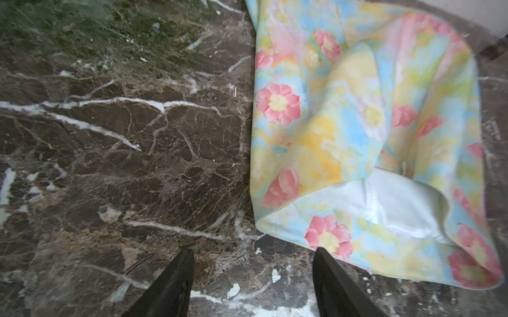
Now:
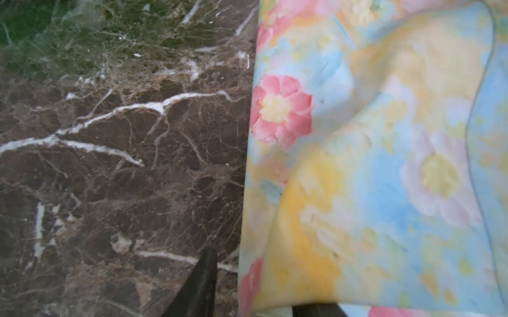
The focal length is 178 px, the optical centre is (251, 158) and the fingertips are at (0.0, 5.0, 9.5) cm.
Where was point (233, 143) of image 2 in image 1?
[220, 146]
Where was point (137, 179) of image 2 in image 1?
[133, 160]
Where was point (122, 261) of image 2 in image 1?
[109, 229]
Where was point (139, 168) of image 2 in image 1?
[136, 152]
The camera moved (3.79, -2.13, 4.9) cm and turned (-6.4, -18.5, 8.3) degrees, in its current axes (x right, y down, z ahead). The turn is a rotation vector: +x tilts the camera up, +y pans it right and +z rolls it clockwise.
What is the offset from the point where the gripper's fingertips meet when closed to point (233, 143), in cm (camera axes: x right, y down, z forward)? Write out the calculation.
Match in image 1: (220, 146)
Lens distortion: small
With the camera's turn undone = (220, 146) rotated by (6.4, 18.5, -8.3) degrees = (275, 126)
Parallax in x = 275 − 233 = 42 px
Pixels from centre = 275 − 251 = 24 px
Depth = (focal length × move right − pixels from centre × move ahead) ÷ parallax = (178 × 3.79 − 24 × 4.9) ÷ 42 = (674.62 − 117.6) ÷ 42 = 557.02 ÷ 42 = 13.3 cm
Right of the camera = (x − centre x) × depth ÷ focal length = (233 − 251) × 13.3 ÷ 178 = -1.3 cm
Down from the camera = (y − centre y) × depth ÷ focal length = (143 − 158) × 13.3 ÷ 178 = -1.1 cm
From the fingertips = (right, down, depth) − fingertips = (-1.3, -1.1, 13.3) − (0.0, 5.0, 9.5) = (-1.3, -6.1, 3.8) cm
Would the fingertips close on that exact spot? no
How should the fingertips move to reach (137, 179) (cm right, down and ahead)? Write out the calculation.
Match in image 1: (133, 160)
Lens distortion: small
With the camera's turn undone = (133, 160) rotated by (6.4, 18.5, -8.3) degrees = (203, 152)
Parallax in x = 203 − 137 = 66 px
Pixels from centre = 203 − 251 = -48 px
Depth = (focal length × move right − pixels from centre × move ahead) ÷ parallax = (178 × 3.79 − (-48) × 4.9) ÷ 66 = (674.62 − (-235.2)) ÷ 66 = 909.82 ÷ 66 = 13.8 cm
Right of the camera = (x − centre x) × depth ÷ focal length = (137 − 251) × 13.8 ÷ 178 = -8.8 cm
Down from the camera = (y − centre y) × depth ÷ focal length = (179 − 158) × 13.8 ÷ 178 = 1.6 cm
From the fingertips = (right, down, depth) − fingertips = (-8.8, 1.6, 13.8) − (0.0, 5.0, 9.5) = (-8.8, -3.4, 4.3) cm
Would the fingertips close on that exact spot? no
